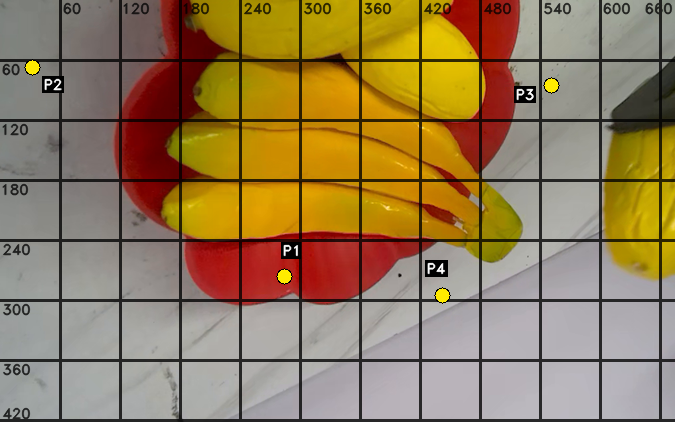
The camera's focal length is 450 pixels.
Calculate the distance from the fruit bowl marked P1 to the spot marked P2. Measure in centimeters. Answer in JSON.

{"result_cm": 16.1}

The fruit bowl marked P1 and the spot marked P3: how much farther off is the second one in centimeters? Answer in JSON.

{"result_cm": 9.6}

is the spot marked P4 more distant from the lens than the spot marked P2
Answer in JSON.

{"result": true}

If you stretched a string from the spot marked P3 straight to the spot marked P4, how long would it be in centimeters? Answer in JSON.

{"result_cm": 25.5}

